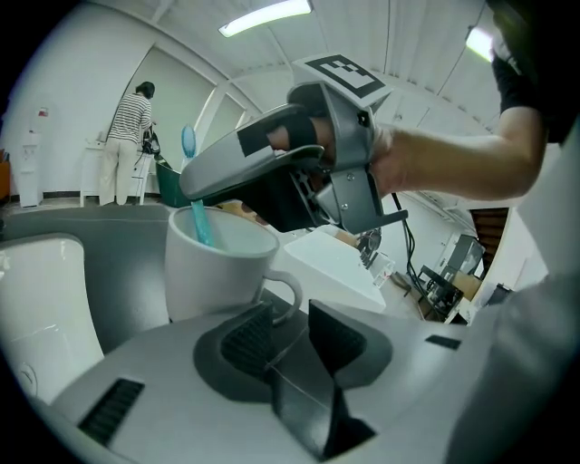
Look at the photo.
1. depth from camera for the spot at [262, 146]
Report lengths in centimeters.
9.5cm
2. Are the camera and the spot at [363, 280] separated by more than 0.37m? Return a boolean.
true
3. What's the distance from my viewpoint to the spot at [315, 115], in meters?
0.094m
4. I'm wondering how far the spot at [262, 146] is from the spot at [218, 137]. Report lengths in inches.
145.1in
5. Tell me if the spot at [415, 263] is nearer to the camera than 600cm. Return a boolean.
true
